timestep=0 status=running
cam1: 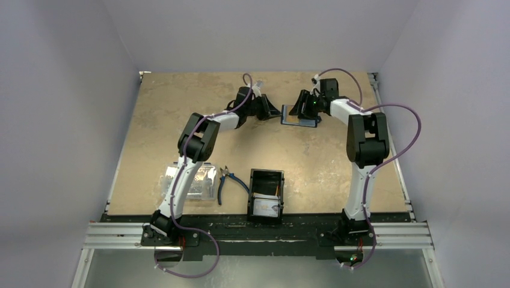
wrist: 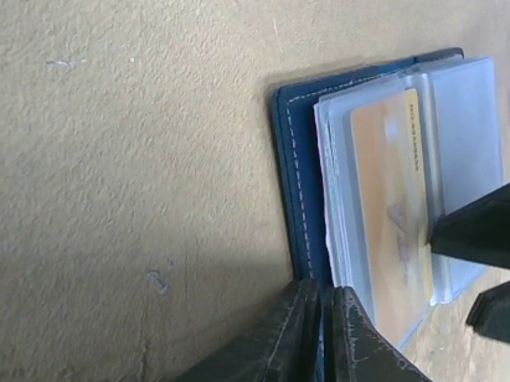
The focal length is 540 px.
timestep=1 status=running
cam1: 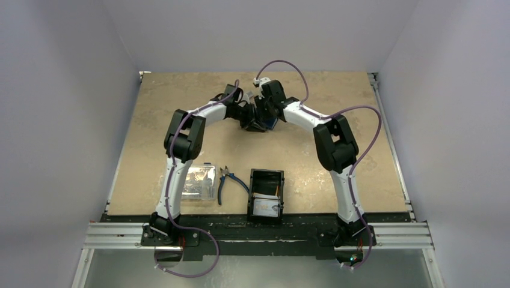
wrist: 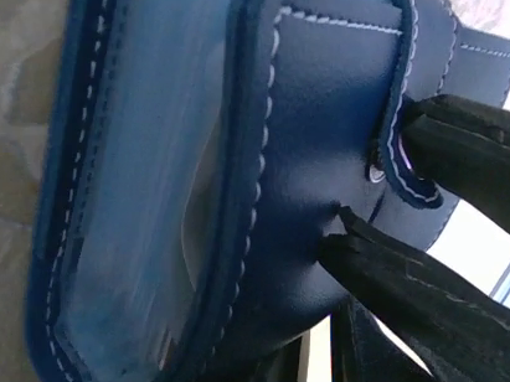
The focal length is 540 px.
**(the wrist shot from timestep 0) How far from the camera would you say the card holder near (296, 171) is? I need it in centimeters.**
Around 14.7 centimetres

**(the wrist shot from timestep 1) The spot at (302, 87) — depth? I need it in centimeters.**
Around 6.8 centimetres

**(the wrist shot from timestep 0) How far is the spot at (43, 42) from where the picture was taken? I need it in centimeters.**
Around 9.8 centimetres

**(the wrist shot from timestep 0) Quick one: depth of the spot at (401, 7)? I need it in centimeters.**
Around 20.9 centimetres

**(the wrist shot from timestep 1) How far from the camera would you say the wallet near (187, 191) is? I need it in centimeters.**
Around 7.3 centimetres

